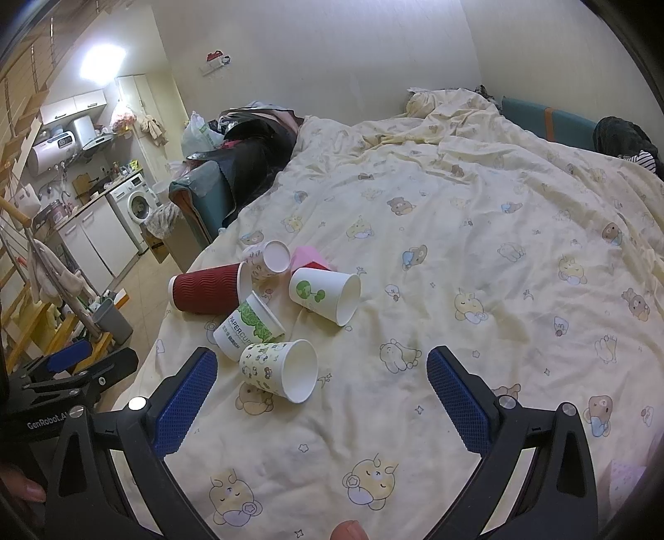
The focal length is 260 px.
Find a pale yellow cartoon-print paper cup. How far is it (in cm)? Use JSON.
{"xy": [284, 370], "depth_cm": 24.5}
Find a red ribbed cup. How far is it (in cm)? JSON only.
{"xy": [213, 291], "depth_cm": 35.2}
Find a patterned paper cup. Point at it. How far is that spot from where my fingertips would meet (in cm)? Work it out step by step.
Where the fingertips would meet: at (323, 346), depth ≈ 12.9 cm
Patterned paper cup: at (328, 293), depth ≈ 31.5 cm
Ahead = object depth - fingertip depth = 31.5 - 12.9 = 18.6 cm
Right of the fingertips ≈ 0.7 cm
Down from the fingertips ≈ -1.5 cm
Distance = sqrt(ahead^2 + right^2 + down^2) = sqrt(18.6^2 + 0.7^2 + (-1.5)^2) = 18.7 cm
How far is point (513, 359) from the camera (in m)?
0.222
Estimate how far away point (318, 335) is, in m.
0.338
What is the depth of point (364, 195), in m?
0.612
